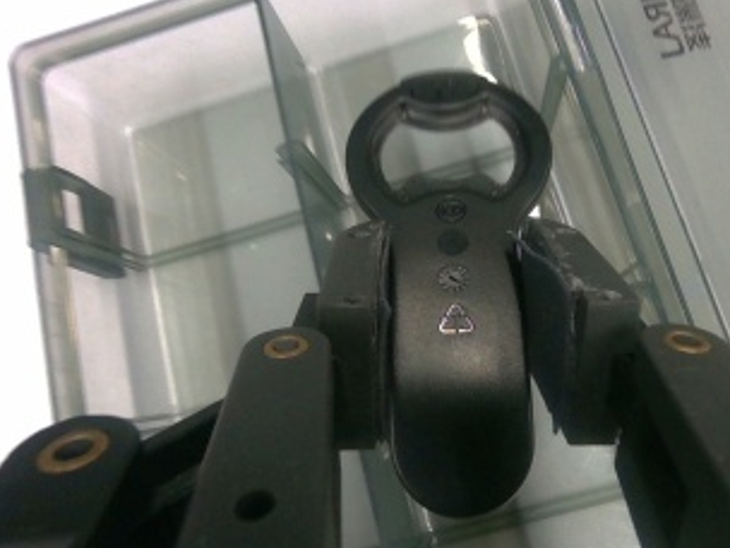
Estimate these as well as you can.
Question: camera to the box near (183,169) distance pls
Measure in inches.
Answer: Roughly 6.9 inches.

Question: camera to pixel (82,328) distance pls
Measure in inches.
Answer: Roughly 6.7 inches.

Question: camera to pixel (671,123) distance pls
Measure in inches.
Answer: Roughly 5.3 inches.

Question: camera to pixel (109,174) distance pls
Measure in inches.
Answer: Roughly 7.0 inches.

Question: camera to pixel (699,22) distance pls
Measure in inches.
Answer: Roughly 5.4 inches.

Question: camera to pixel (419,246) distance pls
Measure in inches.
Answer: Roughly 3.4 inches.

